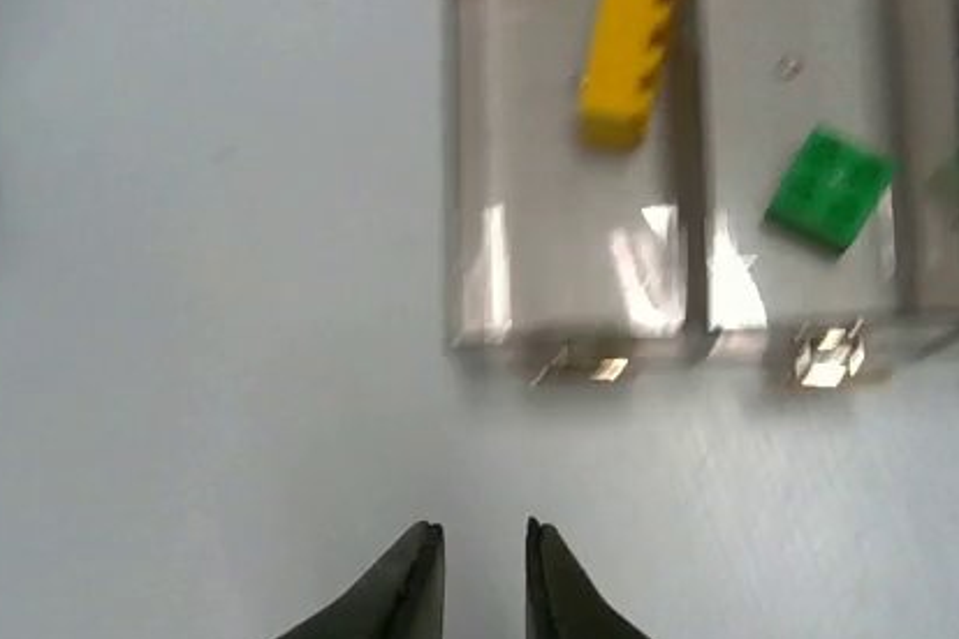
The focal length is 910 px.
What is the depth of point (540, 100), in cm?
34.8
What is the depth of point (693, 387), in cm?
33.4
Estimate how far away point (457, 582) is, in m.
0.338
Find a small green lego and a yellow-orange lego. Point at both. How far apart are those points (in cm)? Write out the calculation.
Small green lego: pixel (828, 197), depth ≈ 31.0 cm
Yellow-orange lego: pixel (638, 8), depth ≈ 31.2 cm
Gap in the image plane ≈ 9.3 cm
Depth gap = 31.2 - 31.0 = 0.2 cm
Distance = √(gap in the image plane² + depth gap²) = √(9.3² + 0.2²) = 9.3 cm
